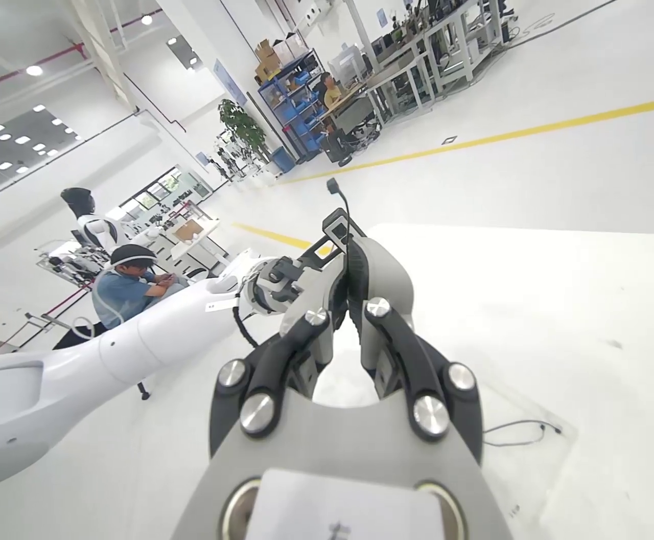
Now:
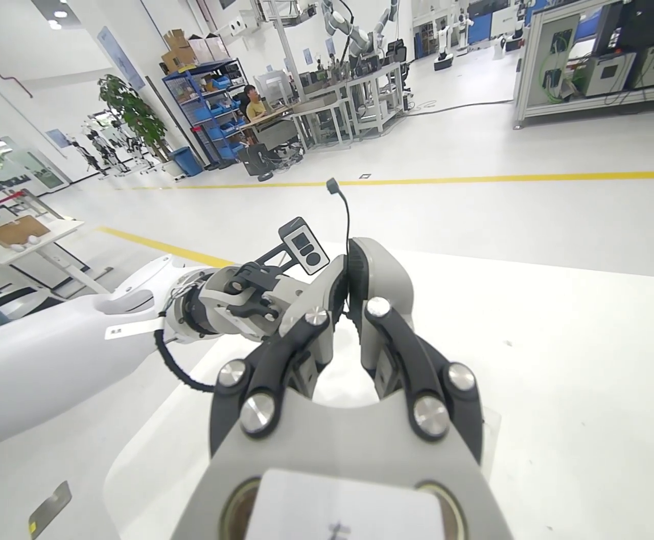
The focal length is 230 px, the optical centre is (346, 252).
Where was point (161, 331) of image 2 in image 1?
[237, 308]
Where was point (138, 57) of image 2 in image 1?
[240, 77]
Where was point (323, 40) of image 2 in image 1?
out of view
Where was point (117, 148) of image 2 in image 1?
[236, 158]
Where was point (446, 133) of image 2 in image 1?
[570, 56]
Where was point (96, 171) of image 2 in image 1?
[226, 179]
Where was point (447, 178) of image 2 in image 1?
[569, 120]
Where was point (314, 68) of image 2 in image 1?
[390, 29]
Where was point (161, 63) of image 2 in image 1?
[256, 76]
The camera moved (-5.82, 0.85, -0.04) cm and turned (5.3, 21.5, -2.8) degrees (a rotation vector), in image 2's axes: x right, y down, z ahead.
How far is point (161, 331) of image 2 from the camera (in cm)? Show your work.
In image 1: (237, 308)
Lens distortion: small
Without the rotation = (237, 308) rotated by (-5.3, -21.5, 2.8) degrees = (89, 344)
Parallax in x = 89 − 161 = -72 px
Pixels from centre = 89 − 346 = -257 px
Depth = (focal length × move right − pixels from centre × move ahead) ÷ parallax = (230 × (-5.82) − (-257) × (-0.04)) ÷ (-72) = (-1338.6 − 10.28) ÷ (-72) = -1348.88 ÷ (-72) = 18.7 cm
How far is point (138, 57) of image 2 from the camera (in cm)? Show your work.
In image 1: (240, 77)
Lens distortion: small
Without the rotation = (240, 77) rotated by (-5.3, -21.5, 2.8) degrees = (133, 57)
Parallax in x = 133 − 138 = -5 px, too small to triangulate
Depth by eye ≈ 378.8 cm
